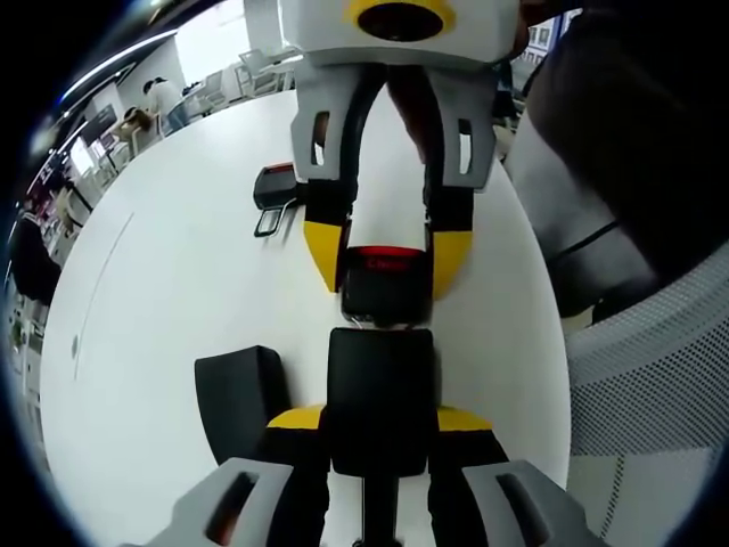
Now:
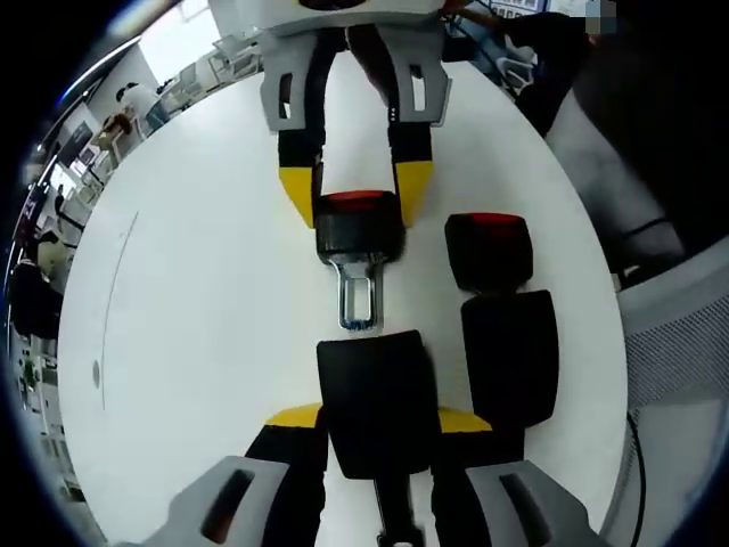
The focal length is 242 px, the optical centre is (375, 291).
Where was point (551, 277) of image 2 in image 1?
[464, 317]
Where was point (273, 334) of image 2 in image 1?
[191, 337]
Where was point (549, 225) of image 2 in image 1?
[476, 259]
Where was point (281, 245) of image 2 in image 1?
[213, 264]
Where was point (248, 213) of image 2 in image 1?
[200, 234]
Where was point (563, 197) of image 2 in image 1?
[506, 230]
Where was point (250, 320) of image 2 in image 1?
[178, 323]
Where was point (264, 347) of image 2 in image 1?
[183, 346]
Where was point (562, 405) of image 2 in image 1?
hidden
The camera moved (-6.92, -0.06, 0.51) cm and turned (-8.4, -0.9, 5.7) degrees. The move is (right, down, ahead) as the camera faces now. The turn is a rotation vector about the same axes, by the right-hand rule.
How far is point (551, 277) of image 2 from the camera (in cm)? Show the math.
Same point in image 1: (464, 317)
Lens distortion: too large to triangulate
Depth ≈ 14.2 cm
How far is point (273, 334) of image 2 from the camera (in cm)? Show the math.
Same point in image 1: (191, 337)
Lens distortion: too large to triangulate
Depth ≈ 14.3 cm
